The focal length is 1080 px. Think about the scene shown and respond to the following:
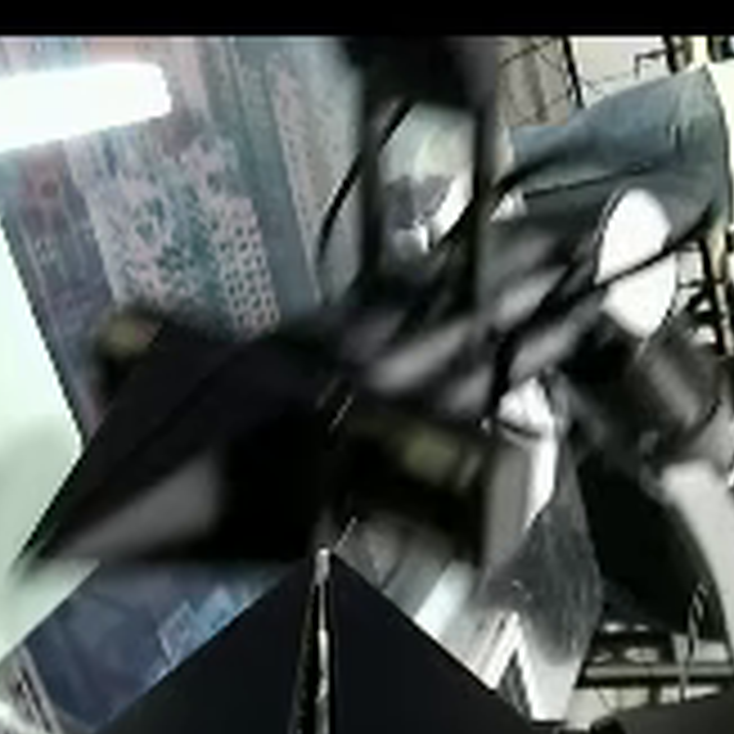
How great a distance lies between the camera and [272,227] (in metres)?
0.68

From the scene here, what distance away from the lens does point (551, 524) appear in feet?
3.78

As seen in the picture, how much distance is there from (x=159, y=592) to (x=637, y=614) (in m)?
1.34

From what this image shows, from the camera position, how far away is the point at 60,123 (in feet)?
1.66

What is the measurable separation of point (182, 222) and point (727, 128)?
1.57 metres

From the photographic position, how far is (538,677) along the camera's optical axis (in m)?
1.05

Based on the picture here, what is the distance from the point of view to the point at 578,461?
1.76m

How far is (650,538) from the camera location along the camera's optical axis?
1.70m

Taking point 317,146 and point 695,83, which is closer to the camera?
point 317,146

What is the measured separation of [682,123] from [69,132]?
167.4 centimetres

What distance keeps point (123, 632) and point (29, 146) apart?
0.758 ft

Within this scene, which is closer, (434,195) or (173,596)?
(173,596)

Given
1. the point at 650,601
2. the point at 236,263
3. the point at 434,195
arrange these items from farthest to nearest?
the point at 650,601, the point at 434,195, the point at 236,263

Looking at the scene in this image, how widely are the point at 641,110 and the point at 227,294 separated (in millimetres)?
1588

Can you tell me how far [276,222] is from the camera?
683 millimetres

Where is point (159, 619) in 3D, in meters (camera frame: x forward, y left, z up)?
(0.536, 0.104, -0.127)

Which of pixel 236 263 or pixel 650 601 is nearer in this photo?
pixel 236 263

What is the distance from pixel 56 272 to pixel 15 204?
3.6 cm

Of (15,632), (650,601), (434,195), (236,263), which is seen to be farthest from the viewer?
(650,601)

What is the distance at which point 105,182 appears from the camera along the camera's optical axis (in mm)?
532

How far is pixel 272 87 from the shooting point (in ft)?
2.29

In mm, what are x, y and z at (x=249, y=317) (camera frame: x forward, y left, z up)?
(638, 69, 29)

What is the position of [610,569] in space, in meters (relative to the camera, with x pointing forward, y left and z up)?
(1.746, -0.392, -0.327)
